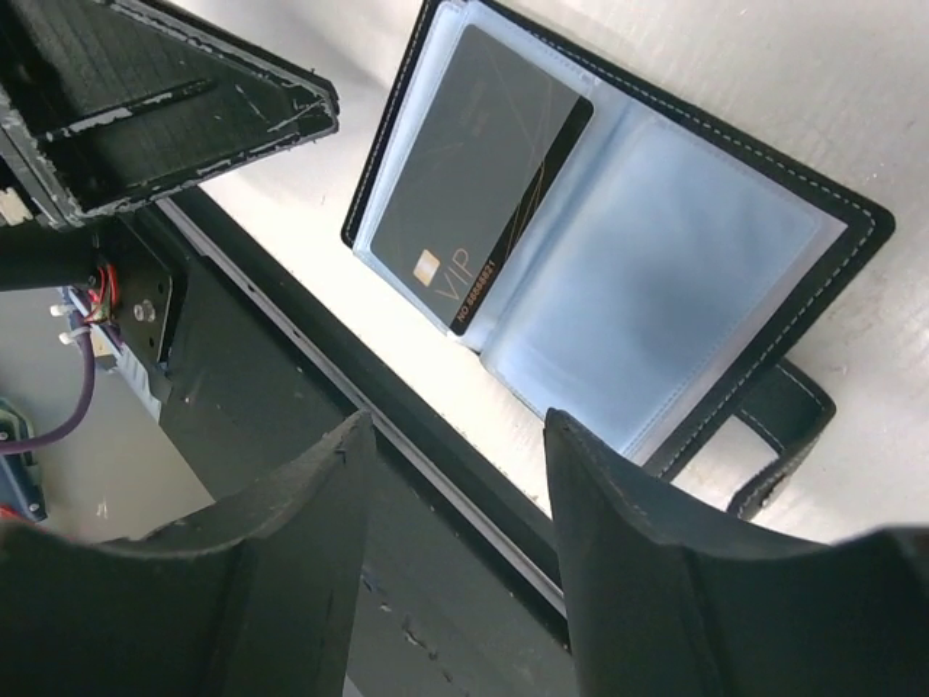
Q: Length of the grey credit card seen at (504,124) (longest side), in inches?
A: roughly 3.3 inches
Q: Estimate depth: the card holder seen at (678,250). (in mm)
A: roughly 158 millimeters
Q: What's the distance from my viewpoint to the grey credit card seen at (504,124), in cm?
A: roughly 17.4 centimeters
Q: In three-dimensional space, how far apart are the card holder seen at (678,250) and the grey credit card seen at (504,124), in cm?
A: roughly 6.6 centimeters
